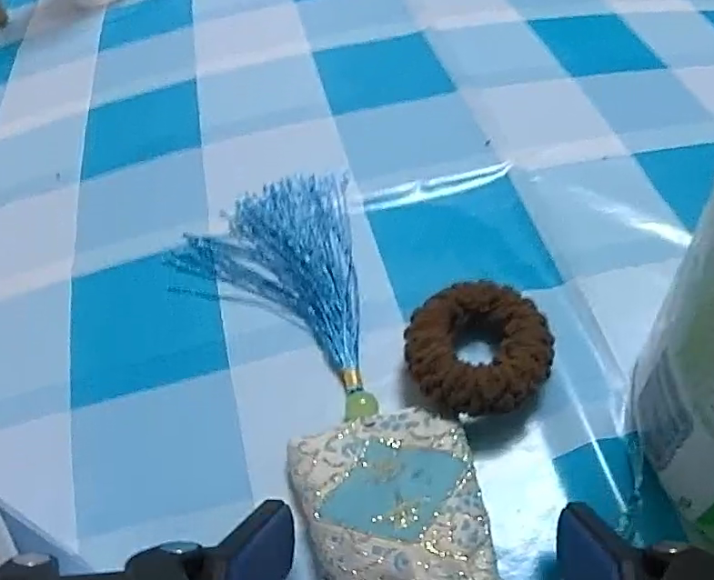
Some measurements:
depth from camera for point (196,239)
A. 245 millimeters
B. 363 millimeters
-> A.
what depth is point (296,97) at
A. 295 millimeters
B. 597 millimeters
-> A.
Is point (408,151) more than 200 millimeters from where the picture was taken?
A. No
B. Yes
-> B.
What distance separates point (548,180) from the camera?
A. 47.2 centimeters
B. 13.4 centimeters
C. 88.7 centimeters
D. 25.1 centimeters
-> D.
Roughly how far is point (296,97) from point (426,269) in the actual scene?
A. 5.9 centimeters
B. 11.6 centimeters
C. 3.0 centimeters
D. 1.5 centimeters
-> B.
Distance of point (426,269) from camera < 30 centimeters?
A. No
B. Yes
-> B.
